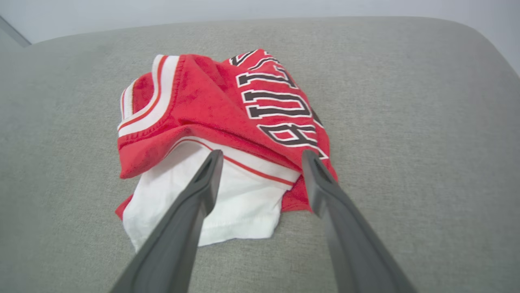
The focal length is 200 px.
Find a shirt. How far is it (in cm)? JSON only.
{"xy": [211, 106], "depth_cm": 15.7}
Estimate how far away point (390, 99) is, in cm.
23.6
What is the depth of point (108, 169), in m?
0.231
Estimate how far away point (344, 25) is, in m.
0.335
